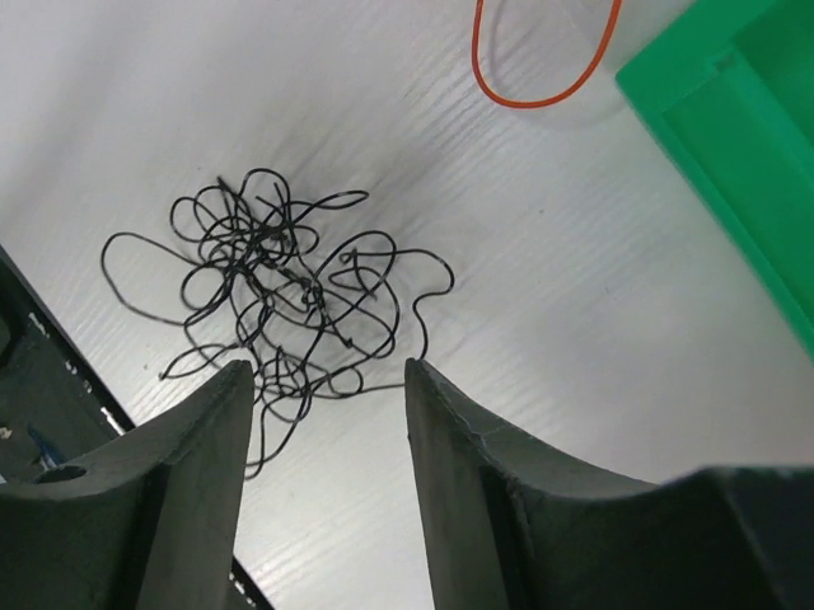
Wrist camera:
Input: I need the distance from the fingertips to the green tray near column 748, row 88. Tell me briefly.
Output: 11.9 cm from the fingertips.
